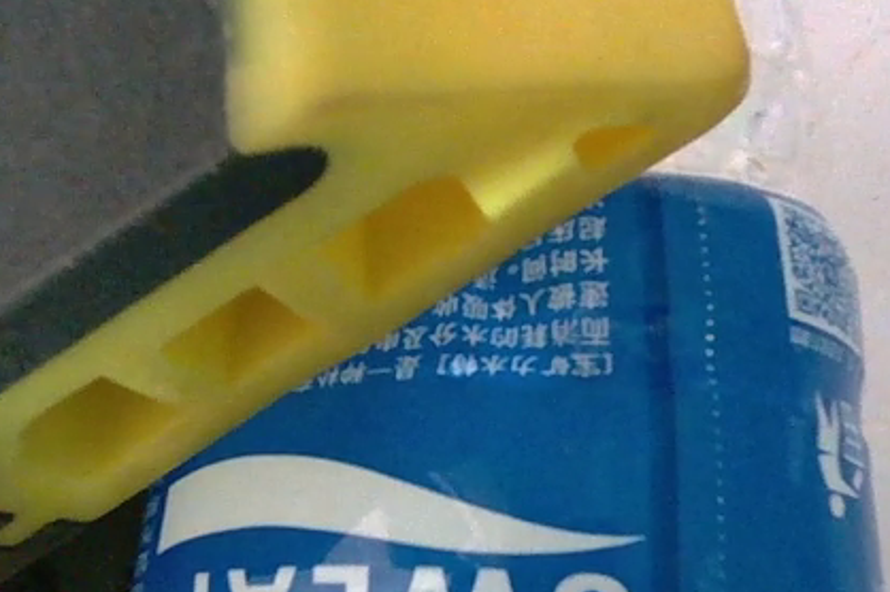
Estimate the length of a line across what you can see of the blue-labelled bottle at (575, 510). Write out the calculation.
Actual size ≈ 6.0 cm
Edges: (148, 514), (872, 508)
Size in the image = sqrt((872 - 148)^2 + (514 - 508)^2) = 724 px
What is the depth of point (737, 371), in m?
0.064
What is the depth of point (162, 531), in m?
0.067
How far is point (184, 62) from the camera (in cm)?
4.2
